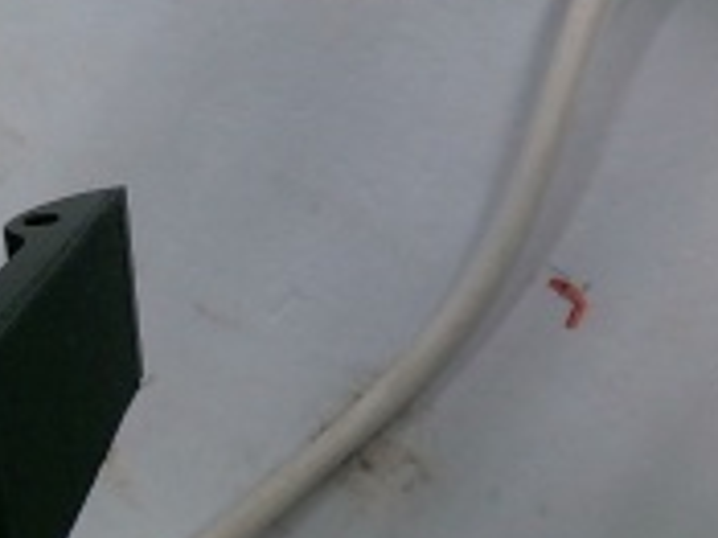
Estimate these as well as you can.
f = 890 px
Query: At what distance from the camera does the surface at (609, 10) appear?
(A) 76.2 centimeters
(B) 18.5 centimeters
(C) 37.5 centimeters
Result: B
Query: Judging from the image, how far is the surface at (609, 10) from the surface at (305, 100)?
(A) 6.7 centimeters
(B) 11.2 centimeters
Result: A
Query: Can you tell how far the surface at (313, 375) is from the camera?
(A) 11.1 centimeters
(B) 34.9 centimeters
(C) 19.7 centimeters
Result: C
